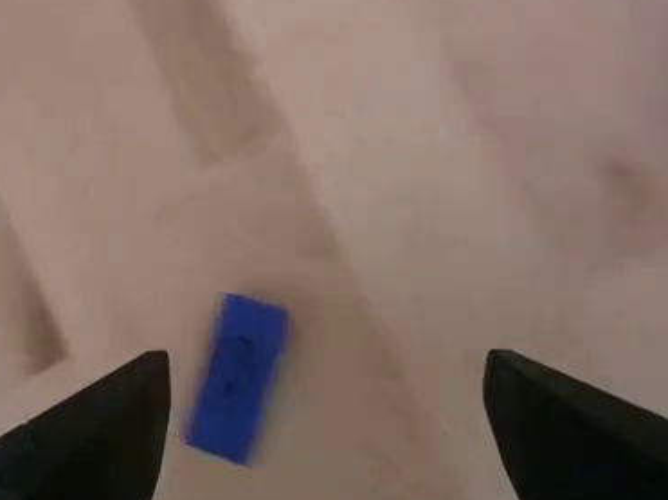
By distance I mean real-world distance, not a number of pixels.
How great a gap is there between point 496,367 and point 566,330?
0.212 ft

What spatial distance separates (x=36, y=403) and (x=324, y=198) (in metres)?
0.116

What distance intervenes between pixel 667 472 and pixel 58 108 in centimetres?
18.2

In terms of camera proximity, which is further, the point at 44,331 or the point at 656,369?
the point at 44,331

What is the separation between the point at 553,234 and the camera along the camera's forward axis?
6.36 inches

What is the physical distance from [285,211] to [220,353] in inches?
1.80

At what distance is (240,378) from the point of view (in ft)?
0.545

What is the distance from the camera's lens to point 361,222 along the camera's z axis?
0.550 ft

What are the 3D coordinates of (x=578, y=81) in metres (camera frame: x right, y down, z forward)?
(0.063, -0.044, 0.161)

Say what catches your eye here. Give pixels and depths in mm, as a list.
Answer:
- small blue eraser [236,378]: 166 mm

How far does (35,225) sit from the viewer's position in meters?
0.181

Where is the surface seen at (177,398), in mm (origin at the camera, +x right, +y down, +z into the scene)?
(-49, 46, 175)

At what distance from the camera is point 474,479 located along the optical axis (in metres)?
0.164

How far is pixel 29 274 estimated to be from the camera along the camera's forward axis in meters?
0.181

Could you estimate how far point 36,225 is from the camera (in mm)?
181

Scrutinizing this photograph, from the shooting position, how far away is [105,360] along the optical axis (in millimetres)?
178
